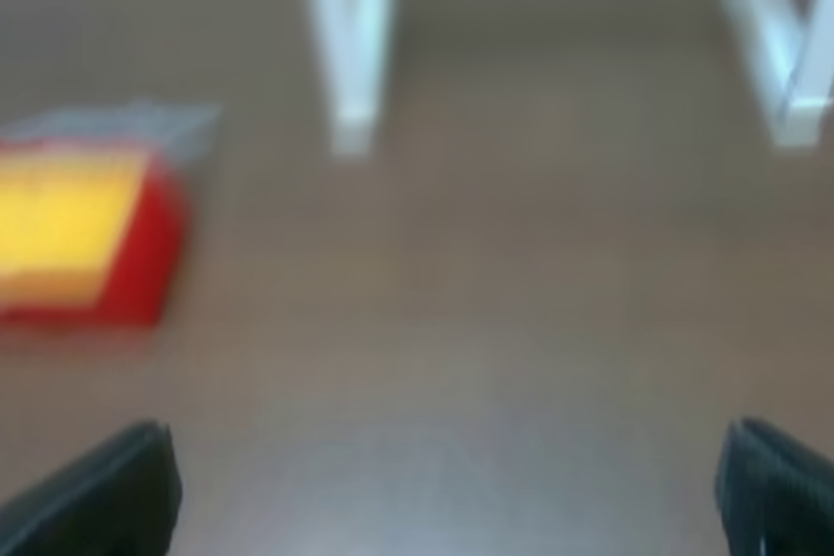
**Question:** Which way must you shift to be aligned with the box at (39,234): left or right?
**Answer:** Left

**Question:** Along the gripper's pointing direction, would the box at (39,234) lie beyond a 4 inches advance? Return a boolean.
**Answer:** True

